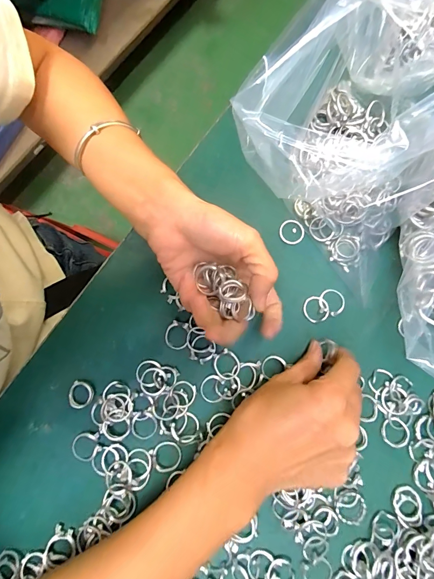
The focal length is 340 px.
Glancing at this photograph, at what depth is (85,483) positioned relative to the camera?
0.287 metres

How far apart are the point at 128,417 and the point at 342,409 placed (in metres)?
0.166

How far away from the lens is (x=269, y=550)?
0.284m

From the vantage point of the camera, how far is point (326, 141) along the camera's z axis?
0.286 metres

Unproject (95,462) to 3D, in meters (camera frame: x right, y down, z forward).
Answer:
(-0.096, 0.134, 0.288)

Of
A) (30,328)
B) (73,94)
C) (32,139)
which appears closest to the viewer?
(73,94)

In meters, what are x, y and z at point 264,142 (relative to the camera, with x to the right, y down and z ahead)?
(0.037, -0.114, 0.245)

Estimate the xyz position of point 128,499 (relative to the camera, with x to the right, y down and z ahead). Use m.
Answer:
(-0.068, 0.159, 0.283)

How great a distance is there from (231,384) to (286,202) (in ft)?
0.544

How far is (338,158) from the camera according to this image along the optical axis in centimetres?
28.3

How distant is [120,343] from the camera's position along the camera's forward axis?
11.59 inches

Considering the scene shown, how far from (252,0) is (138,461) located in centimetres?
143.5

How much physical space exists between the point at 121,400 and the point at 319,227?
0.225 meters

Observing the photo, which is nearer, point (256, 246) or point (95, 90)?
point (256, 246)

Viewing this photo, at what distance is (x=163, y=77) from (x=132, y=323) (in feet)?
3.751

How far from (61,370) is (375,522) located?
275 mm

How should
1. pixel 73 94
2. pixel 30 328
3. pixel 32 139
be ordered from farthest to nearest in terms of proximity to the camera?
pixel 32 139
pixel 30 328
pixel 73 94

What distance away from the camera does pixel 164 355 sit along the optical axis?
0.294 meters

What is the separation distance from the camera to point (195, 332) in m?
0.292

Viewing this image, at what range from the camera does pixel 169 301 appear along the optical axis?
29.5 centimetres

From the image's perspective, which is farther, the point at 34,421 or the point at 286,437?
the point at 34,421

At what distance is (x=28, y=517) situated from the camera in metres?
0.291

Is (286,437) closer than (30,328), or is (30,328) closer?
(286,437)
